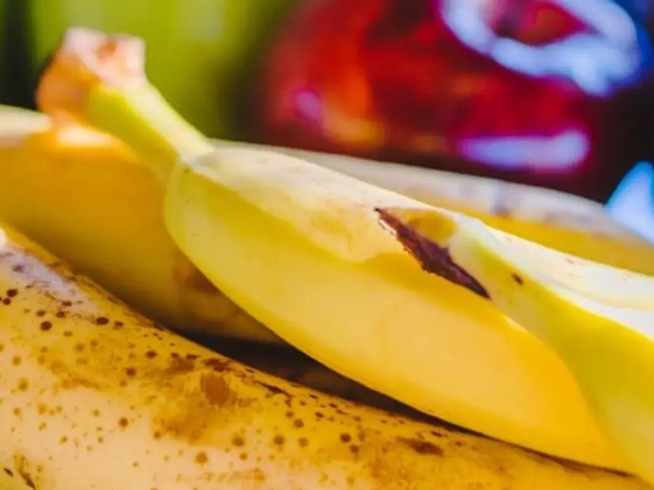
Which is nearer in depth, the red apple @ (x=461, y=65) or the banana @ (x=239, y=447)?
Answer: The banana
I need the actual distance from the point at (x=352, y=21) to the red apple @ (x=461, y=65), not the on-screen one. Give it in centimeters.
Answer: ~2.7 centimeters
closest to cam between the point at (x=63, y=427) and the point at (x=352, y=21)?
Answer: The point at (x=63, y=427)
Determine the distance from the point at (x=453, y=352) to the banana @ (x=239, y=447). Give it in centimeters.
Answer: ~3.7 centimeters
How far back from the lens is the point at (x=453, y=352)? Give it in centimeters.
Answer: ~32.5 centimeters
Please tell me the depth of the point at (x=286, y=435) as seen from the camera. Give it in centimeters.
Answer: ~32.2 centimeters
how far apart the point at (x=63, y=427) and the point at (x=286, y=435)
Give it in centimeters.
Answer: ~3.5 centimeters
